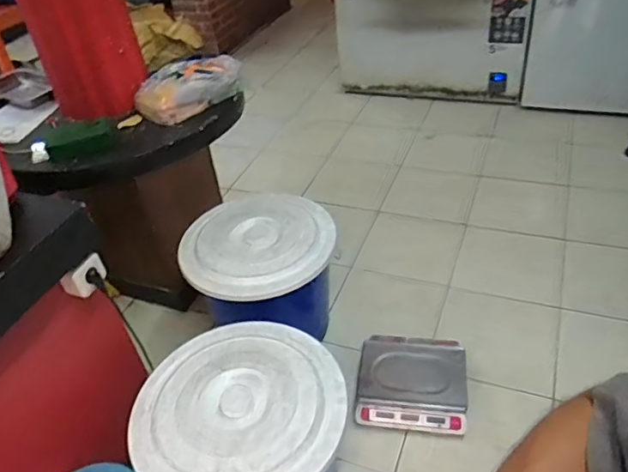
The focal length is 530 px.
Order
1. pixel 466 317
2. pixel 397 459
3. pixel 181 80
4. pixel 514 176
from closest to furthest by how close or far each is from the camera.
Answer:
pixel 397 459 → pixel 181 80 → pixel 466 317 → pixel 514 176

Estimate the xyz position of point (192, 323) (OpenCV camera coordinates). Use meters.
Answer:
(-0.484, 0.351, 2.125)

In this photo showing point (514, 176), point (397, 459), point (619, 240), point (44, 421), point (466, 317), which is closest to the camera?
point (44, 421)

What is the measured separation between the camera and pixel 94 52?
1.78m

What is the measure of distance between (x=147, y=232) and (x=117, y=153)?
1.454 feet

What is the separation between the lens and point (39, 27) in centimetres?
168.3

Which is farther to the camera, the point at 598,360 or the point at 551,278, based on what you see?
the point at 551,278

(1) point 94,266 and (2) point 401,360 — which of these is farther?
(2) point 401,360

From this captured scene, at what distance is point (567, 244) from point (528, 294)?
396mm

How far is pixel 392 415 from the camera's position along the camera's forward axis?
5.323ft

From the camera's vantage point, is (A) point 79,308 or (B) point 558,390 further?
(B) point 558,390

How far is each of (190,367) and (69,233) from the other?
909mm

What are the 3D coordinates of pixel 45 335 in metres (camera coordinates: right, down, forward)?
(-0.604, 0.225, 1.203)

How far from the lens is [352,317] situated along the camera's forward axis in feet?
6.85

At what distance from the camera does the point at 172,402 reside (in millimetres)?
1278

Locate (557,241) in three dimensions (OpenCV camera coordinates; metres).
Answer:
(1.047, 0.024, 2.290)

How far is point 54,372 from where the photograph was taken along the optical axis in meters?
1.22

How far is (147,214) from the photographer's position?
1.96 meters

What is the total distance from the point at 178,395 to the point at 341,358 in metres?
0.78

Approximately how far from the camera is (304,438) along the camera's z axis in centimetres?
117.9

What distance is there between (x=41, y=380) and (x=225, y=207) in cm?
86.6

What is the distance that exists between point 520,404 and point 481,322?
0.42m

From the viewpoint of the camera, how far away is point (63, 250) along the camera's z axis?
1.99m
